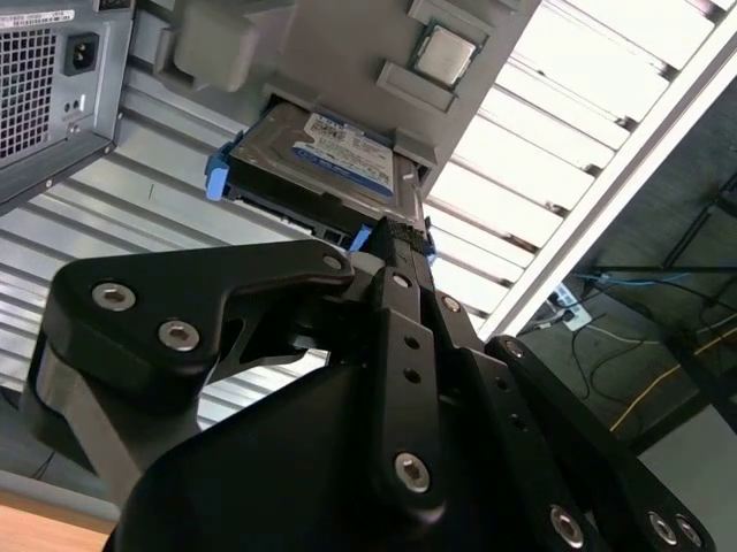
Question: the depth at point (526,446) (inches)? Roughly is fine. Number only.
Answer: 3

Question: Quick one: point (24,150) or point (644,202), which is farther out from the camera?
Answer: point (644,202)

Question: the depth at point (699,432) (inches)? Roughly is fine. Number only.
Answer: 61

